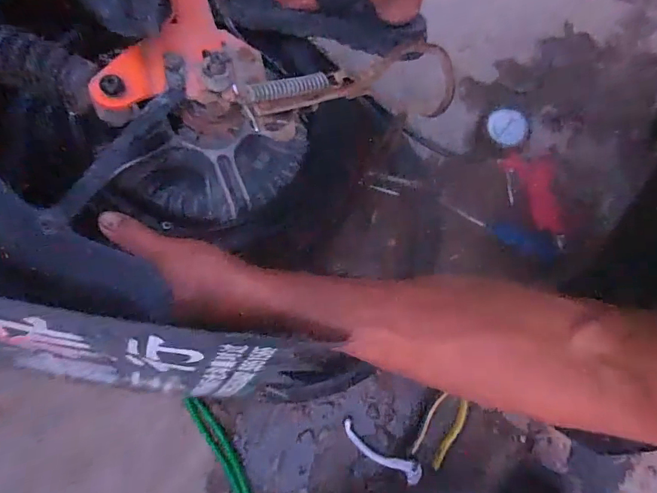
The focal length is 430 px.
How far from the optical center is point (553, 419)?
0.27 meters

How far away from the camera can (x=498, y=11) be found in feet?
2.37

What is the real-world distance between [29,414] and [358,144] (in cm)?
58.0

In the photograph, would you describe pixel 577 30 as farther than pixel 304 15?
Yes

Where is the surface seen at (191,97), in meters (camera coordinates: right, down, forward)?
(-0.111, -0.120, 0.353)

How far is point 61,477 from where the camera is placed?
55.8 cm

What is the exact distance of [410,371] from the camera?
294 millimetres

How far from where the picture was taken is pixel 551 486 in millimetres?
543

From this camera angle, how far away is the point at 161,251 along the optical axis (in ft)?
1.03

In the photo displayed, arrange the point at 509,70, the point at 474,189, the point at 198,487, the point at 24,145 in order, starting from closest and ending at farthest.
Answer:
the point at 24,145 → the point at 198,487 → the point at 474,189 → the point at 509,70

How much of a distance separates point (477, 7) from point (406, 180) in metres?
0.35

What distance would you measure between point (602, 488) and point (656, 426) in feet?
1.38

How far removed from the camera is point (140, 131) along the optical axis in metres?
0.37

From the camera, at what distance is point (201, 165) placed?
39.1cm

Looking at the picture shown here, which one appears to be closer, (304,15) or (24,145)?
(24,145)

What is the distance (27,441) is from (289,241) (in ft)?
1.43

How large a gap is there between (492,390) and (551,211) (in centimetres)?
41.0

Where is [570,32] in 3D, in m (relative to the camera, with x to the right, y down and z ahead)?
(0.390, -0.344, 0.700)

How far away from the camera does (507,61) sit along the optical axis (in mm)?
691

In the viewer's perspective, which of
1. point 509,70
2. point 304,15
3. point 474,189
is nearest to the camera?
point 304,15

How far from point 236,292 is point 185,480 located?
38.1 cm

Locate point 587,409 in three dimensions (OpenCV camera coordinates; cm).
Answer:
(15.6, 9.8, 25.3)
